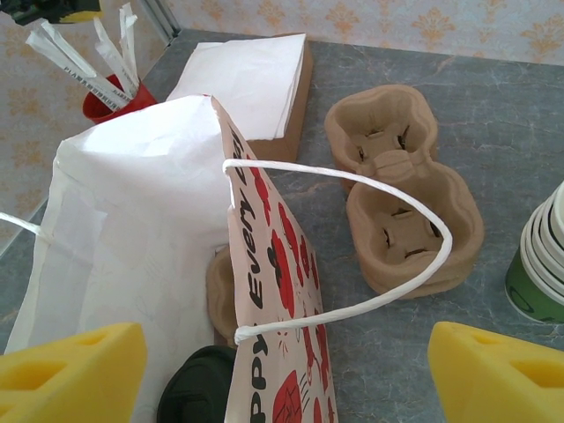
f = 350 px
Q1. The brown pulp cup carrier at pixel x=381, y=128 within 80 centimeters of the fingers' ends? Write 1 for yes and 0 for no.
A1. 1

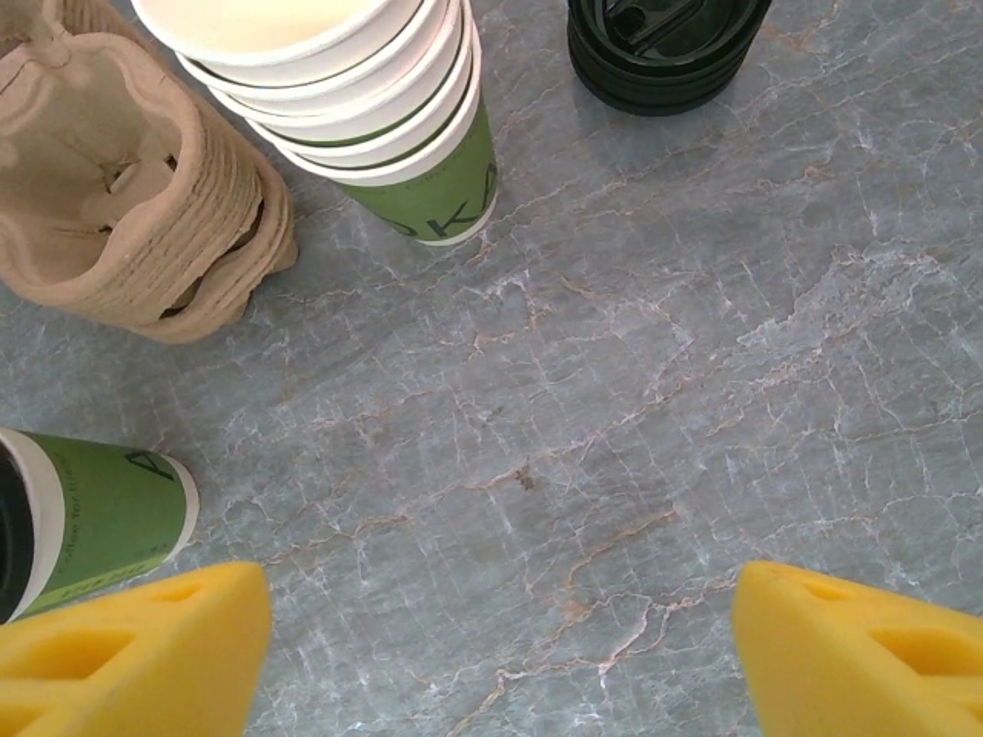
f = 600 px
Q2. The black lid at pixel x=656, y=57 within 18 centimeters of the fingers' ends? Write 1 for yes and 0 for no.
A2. 0

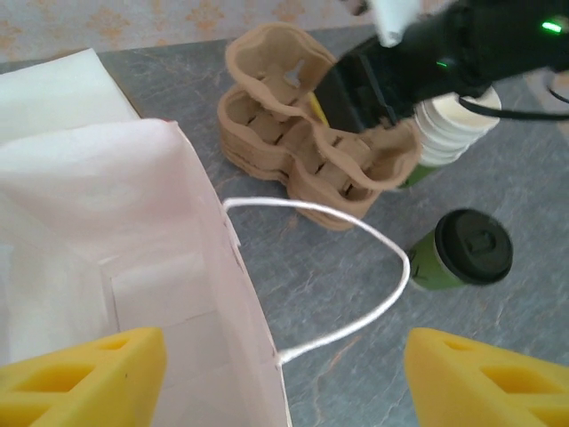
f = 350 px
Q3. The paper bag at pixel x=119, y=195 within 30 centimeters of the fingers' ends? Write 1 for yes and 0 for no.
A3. 1

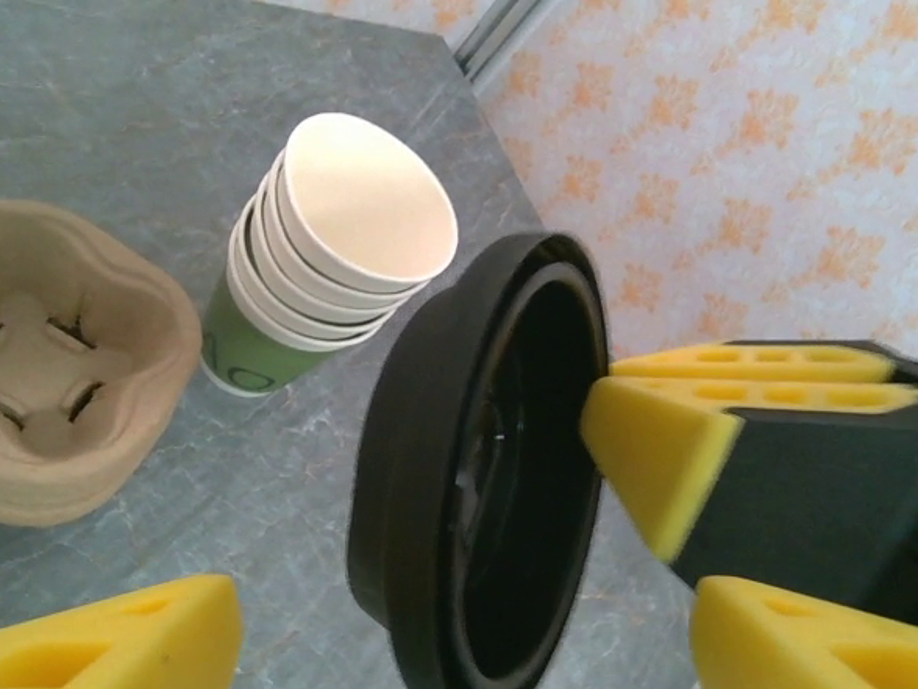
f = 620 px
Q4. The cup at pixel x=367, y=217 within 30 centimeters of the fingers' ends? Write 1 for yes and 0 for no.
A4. 1

